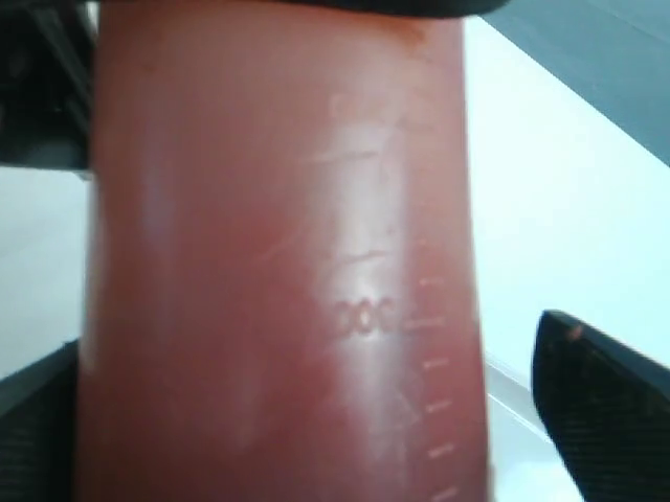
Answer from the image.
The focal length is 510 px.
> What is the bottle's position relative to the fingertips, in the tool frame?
Left by 9 millimetres, up by 38 millimetres and back by 47 millimetres.
